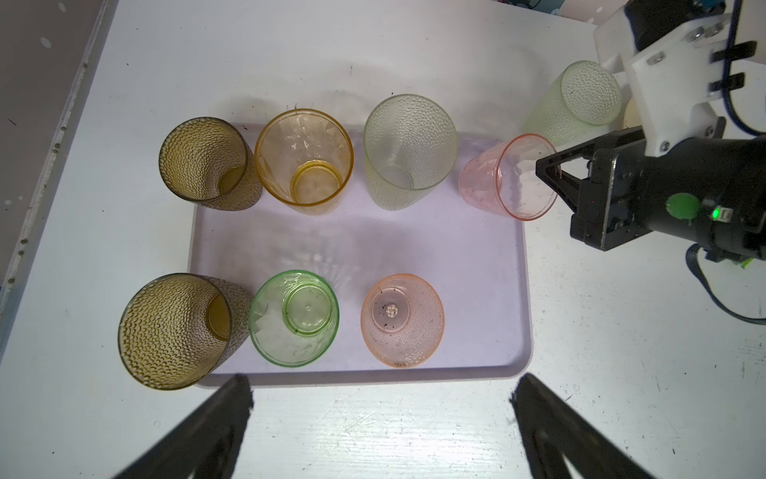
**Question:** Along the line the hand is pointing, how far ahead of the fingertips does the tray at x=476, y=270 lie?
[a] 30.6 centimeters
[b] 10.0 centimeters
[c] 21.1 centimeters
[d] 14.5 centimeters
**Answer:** c

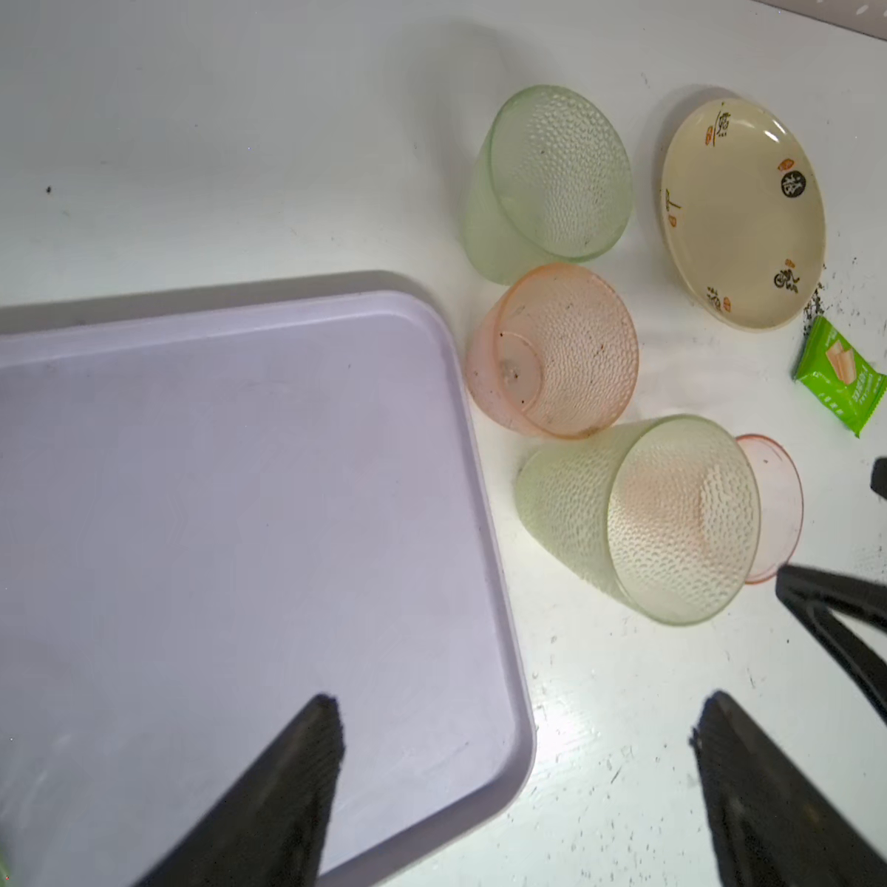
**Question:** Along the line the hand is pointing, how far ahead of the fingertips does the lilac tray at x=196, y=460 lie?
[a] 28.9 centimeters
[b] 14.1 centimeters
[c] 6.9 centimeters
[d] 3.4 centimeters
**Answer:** b

